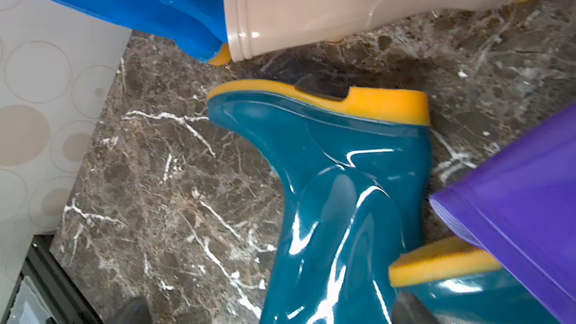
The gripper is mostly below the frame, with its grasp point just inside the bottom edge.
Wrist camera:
Is the gripper to the left of the teal boot seen at (348, 151) in the image? Answer: Yes
Depth of the teal boot seen at (348, 151) from the viewer in centimeters? Answer: 31.3
